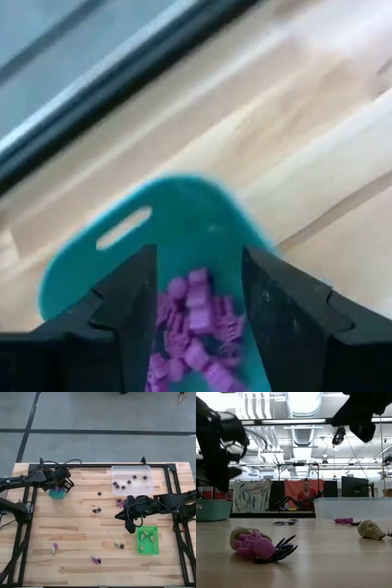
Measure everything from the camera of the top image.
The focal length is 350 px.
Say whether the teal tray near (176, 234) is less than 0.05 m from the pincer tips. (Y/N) N
